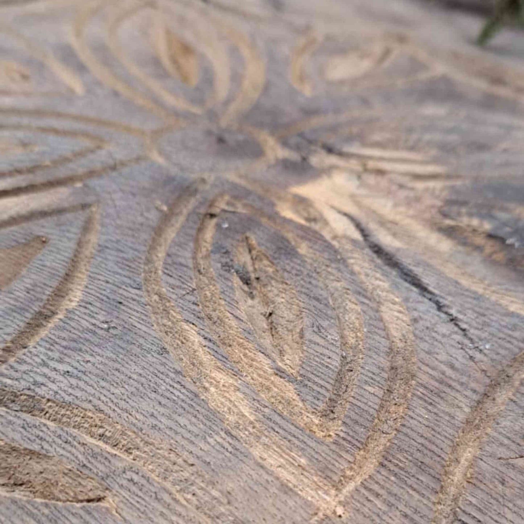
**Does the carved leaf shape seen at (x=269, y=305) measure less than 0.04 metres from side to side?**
Yes.

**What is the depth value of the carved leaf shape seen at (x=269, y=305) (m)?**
It's 0.281 metres away.

